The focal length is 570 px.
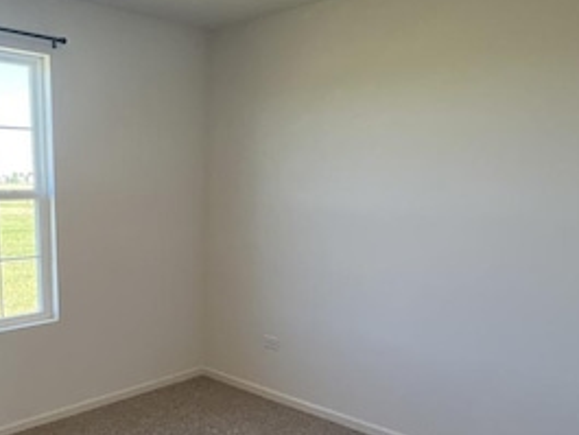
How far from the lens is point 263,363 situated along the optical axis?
3914 mm

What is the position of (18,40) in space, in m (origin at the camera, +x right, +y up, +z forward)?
(-1.44, 0.93, 2.93)

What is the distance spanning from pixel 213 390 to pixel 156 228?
3.98 ft

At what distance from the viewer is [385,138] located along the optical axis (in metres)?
3.40

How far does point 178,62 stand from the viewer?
3889 millimetres

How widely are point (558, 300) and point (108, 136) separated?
252cm

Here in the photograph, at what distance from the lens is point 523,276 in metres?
3.01

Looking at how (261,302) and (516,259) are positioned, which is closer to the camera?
(516,259)

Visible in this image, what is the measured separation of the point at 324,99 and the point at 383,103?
0.37m

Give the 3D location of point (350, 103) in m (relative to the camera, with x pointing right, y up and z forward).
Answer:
(0.29, 0.61, 3.51)

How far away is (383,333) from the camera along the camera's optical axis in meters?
3.43

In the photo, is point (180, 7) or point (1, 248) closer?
point (1, 248)

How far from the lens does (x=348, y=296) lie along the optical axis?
356 centimetres

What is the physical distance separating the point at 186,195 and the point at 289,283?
0.95 meters

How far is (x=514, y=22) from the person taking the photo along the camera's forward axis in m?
3.04

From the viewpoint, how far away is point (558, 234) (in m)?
2.93

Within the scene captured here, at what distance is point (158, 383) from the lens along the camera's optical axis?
387 centimetres

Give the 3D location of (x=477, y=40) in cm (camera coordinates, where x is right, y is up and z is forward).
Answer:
(82, 80, 313)

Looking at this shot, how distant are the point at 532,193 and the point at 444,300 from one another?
0.65 meters

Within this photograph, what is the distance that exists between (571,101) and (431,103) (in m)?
0.61
